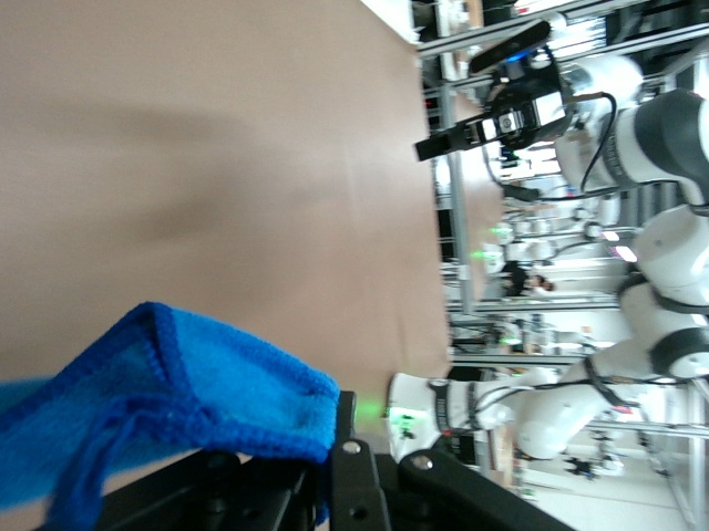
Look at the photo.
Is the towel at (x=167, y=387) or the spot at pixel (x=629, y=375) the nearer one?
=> the towel at (x=167, y=387)
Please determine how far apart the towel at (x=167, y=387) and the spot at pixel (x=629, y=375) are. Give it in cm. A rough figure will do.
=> 86 cm
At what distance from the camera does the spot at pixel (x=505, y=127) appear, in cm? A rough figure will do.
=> 46 cm
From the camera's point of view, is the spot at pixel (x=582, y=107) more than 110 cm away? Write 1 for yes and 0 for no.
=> 0
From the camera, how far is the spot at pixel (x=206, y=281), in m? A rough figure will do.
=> 0.51 m
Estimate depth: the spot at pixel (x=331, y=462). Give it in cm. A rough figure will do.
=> 11 cm
